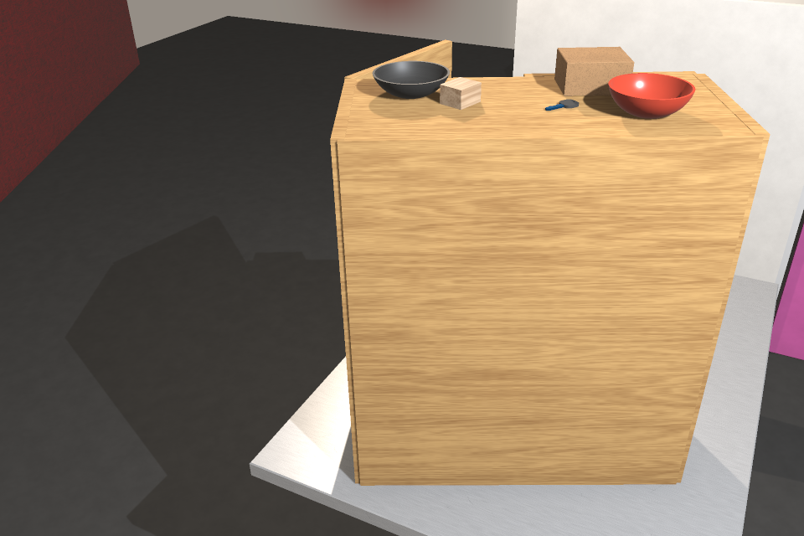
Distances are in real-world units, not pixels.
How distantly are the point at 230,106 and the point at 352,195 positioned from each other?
440.9cm

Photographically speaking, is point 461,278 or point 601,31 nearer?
point 461,278

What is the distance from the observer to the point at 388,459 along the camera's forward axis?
112.5 centimetres

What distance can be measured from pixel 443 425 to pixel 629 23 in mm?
1172

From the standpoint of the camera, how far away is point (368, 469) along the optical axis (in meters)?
1.137

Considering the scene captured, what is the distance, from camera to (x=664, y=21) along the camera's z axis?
1746mm

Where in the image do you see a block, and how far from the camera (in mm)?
(460, 93), 925 mm

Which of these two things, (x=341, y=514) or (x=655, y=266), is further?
(x=341, y=514)

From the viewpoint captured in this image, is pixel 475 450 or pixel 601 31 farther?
pixel 601 31

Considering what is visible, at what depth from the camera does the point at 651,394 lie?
105.2cm

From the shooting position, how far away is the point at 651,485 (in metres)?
1.146

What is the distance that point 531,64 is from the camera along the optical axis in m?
1.943

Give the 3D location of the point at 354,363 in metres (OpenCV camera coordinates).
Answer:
(-0.065, 0.131, 1.028)

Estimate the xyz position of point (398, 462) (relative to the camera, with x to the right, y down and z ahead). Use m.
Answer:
(-0.006, 0.294, 1.129)

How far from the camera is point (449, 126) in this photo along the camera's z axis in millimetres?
888

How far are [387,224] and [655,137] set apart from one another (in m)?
0.326

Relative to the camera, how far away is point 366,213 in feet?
2.972

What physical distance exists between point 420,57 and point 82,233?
288.2 cm
